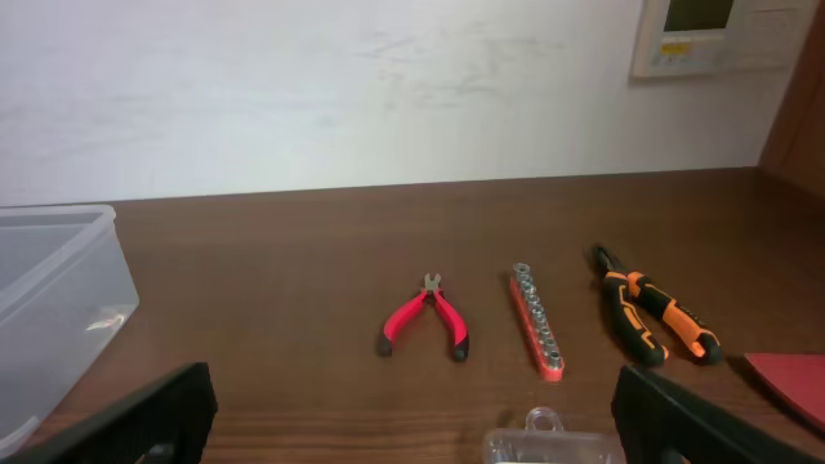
what's the forward distance to the container at (58,309) from the fingertips along the tool axis
I need it in centimeters. No need to be exact. Answer: 17
By how much, and which way, is the scraper at (793,382) off to the side of the gripper, in centimeters? No need to be exact. Answer: right by 26
With 6 cm more along my pointing direction, would I still be short of the scraper at (793,382)? Reply YES or NO. Answer: YES.
Should you shift left or right to be lined up with the container at (58,309)? Answer: left
